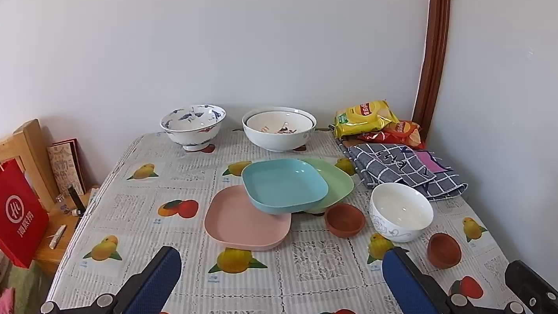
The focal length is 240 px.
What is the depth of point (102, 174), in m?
0.75
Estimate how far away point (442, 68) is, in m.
0.63
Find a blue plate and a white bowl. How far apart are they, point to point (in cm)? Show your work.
Blue plate: at (283, 185), depth ≈ 44.9 cm
White bowl: at (400, 212), depth ≈ 42.0 cm
Difference across the image ≈ 23.0 cm
Depth difference = 44.9 - 42.0 = 2.9 cm
Distance = sqrt(difference across the image^2 + depth difference^2) = sqrt(23.0^2 + 2.9^2) = 23.2 cm
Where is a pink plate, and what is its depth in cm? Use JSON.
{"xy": [235, 223], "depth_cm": 40.6}
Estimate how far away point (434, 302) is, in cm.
6.6
